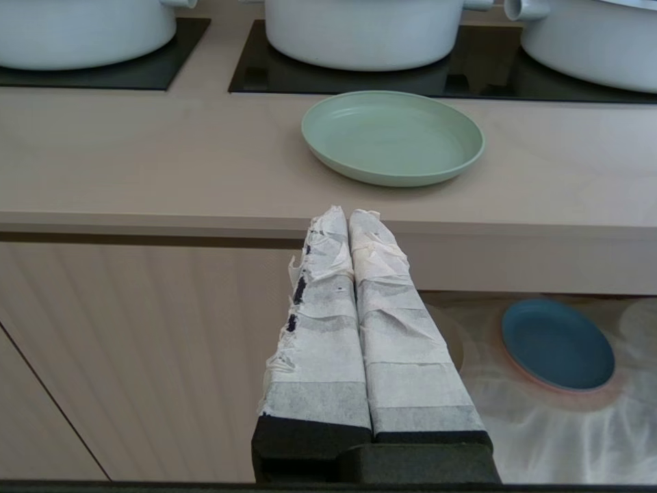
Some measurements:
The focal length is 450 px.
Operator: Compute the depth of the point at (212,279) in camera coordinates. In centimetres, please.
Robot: 45
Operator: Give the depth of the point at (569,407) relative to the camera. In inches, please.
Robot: 28
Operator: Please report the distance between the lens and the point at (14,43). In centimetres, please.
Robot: 61
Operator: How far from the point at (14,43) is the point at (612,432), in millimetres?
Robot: 1057
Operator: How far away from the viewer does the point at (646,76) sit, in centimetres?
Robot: 61
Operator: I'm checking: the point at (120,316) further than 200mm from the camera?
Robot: yes
